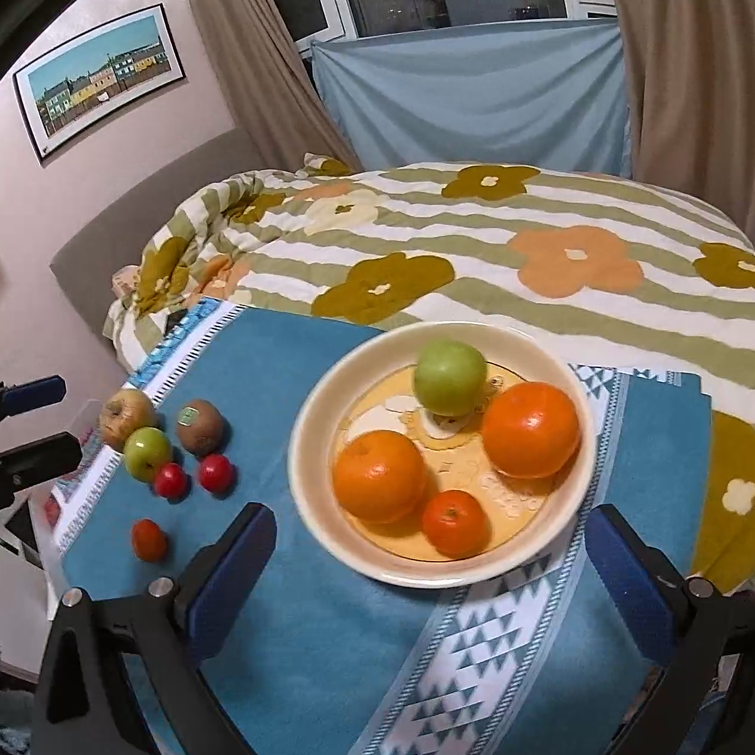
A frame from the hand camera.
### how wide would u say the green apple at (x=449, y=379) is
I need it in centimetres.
about 4.6 cm

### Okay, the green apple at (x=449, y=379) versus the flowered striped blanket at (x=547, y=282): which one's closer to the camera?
the green apple

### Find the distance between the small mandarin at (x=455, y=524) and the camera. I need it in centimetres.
about 19.0 cm

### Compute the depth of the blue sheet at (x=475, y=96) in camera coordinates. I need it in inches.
about 40.8 in

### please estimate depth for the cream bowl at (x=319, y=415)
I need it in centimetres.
about 26.2 cm

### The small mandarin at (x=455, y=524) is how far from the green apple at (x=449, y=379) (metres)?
about 0.091 m

